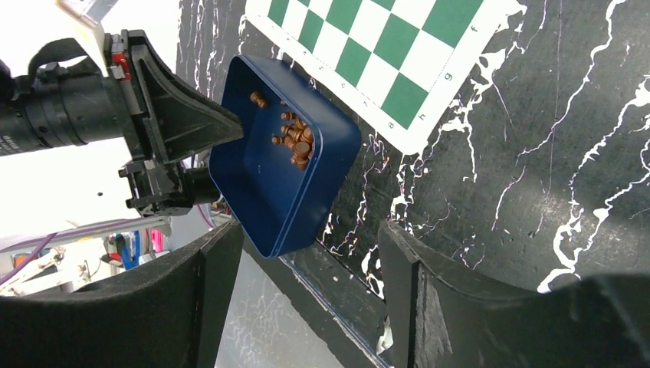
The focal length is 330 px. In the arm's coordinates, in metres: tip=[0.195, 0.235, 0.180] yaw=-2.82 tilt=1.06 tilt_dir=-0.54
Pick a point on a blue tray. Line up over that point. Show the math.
Blue tray: pixel (278, 197)
Spot straight below the gripper: (475, 188)
Gap right in the picture: about -0.264 m
Gap up in the picture: about -0.041 m
Picture right, in the arm's axes = (cos(yaw), sin(yaw)) = (cos(-2.82), sin(-2.82)) = (-0.949, -0.316)
Picture up, in the arm's axes = (-sin(yaw), cos(yaw)) = (0.316, -0.949)
Move = gap right * picture right + gap up * picture up = -0.264 * (-0.949, -0.316) + (-0.041) * (0.316, -0.949) = (0.238, 0.122) m
Goal = tip + move = (0.195, 0.235) + (0.238, 0.122) = (0.433, 0.357) m
Distance to move = sqrt(0.238^2 + 0.122^2) = 0.267 m
Lined up before the move (within 0.02 m)? 0.267 >= 0.02, so no
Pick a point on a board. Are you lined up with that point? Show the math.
Board: pixel (391, 51)
Spot straight below the gripper: (475, 188)
Gap right in the picture: about -0.078 m
Gap up in the picture: about 0.116 m
Picture right, in the arm's axes = (cos(yaw), sin(yaw)) = (cos(-2.82), sin(-2.82)) = (-0.949, -0.316)
Picture up, in the arm's axes = (-sin(yaw), cos(yaw)) = (0.316, -0.949)
Move = gap right * picture right + gap up * picture up = -0.078 * (-0.949, -0.316) + 0.116 * (0.316, -0.949) = (0.111, -0.085) m
Goal = tip + move = (0.195, 0.235) + (0.111, -0.085) = (0.306, 0.150) m
Distance to move = sqrt(0.111^2 + (-0.085)^2) = 0.140 m
Lined up (within 0.02 m)? 0.140 >= 0.02, so no
